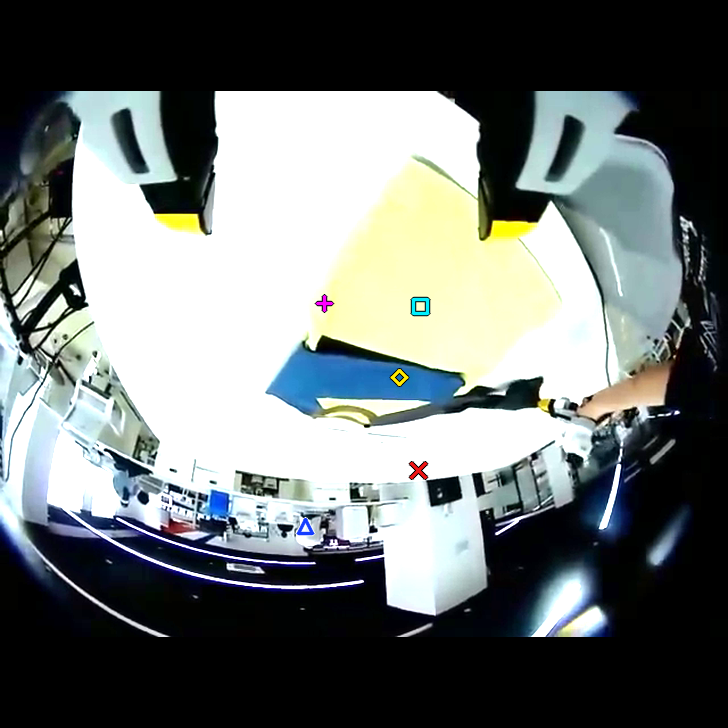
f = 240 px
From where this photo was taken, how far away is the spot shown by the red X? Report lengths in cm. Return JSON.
{"value_cm": 95.8}
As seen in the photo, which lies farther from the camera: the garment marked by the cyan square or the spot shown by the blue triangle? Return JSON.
{"value": "spot shown by the blue triangle"}
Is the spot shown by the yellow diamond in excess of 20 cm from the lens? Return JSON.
{"value": true}
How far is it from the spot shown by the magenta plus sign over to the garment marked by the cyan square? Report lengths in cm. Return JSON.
{"value_cm": 10.9}
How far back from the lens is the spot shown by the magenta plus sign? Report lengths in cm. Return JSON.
{"value_cm": 25.0}
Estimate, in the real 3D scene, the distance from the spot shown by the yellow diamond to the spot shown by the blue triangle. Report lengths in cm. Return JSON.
{"value_cm": 450.3}
